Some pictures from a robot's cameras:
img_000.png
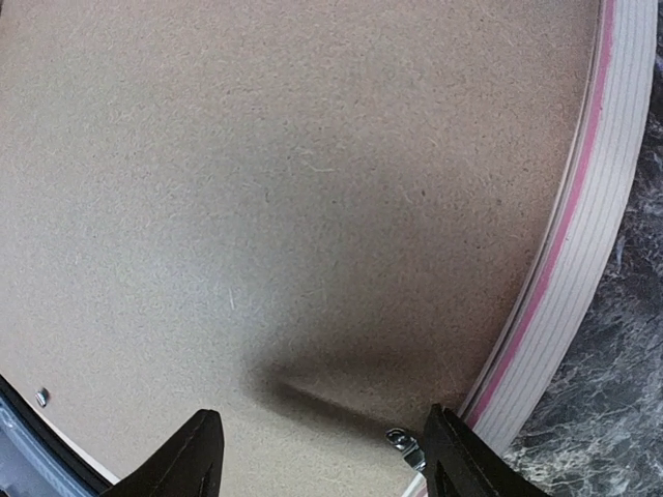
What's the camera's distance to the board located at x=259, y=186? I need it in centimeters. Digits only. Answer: 10.5
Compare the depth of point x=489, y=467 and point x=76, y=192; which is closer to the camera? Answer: point x=489, y=467
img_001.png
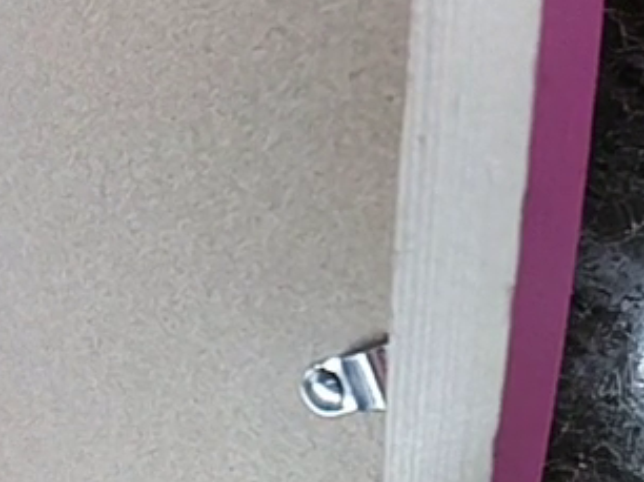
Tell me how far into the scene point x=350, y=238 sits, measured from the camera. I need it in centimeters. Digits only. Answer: 10.5
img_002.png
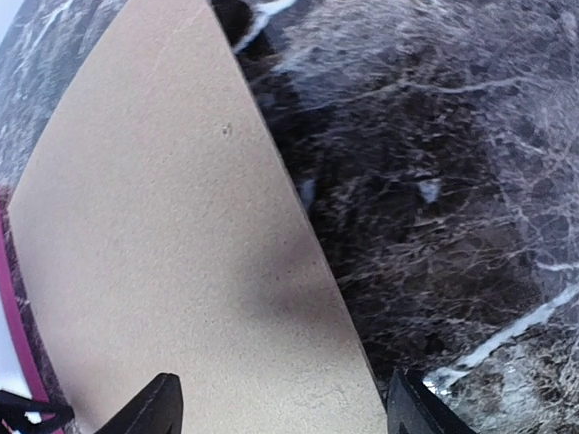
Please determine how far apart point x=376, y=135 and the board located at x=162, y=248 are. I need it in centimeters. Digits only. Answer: 11.2
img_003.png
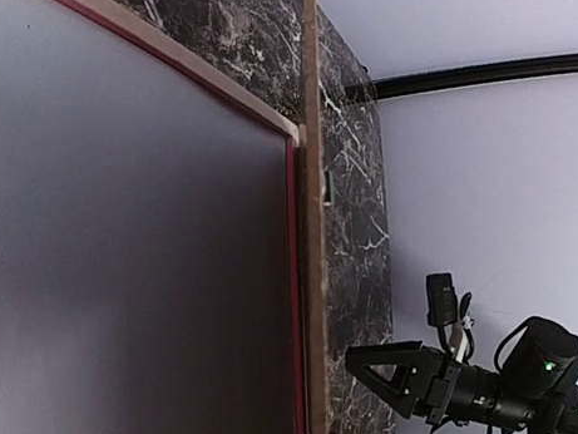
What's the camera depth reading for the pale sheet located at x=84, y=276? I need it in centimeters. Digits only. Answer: 19.3
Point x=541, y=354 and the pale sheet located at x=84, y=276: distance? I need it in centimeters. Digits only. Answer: 36.5
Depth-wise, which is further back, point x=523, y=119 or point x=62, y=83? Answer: point x=523, y=119
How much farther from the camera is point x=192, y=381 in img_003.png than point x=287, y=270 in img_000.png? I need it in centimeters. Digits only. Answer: 14.9
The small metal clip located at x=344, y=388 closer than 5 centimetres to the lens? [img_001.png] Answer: No.
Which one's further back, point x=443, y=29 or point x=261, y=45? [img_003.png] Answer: point x=443, y=29
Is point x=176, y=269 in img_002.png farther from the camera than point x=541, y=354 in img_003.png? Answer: No.
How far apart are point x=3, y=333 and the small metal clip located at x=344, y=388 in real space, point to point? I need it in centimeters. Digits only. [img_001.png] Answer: 11.3
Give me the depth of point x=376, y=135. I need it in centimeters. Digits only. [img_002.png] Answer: 11.7
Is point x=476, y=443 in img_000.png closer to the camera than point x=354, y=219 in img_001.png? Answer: Yes.
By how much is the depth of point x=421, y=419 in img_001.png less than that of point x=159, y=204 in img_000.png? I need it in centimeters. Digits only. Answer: 3.7
